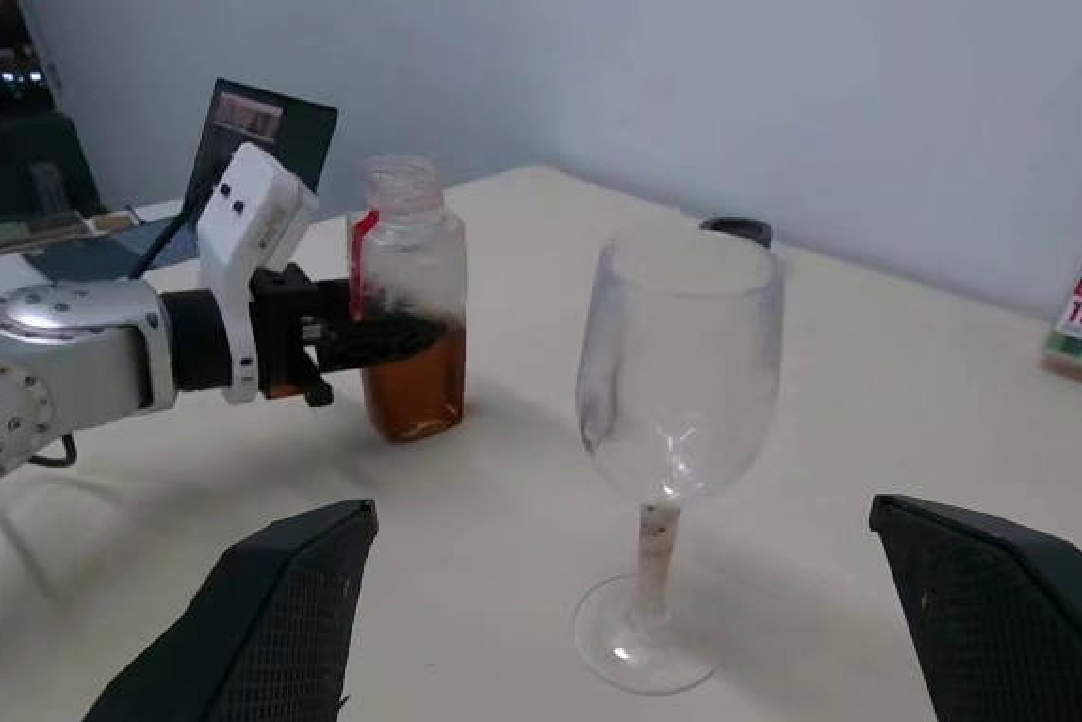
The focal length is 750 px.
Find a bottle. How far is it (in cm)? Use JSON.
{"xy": [406, 246], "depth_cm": 35.7}
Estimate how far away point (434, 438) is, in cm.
43.7
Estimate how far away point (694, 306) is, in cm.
20.7
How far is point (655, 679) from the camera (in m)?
0.304
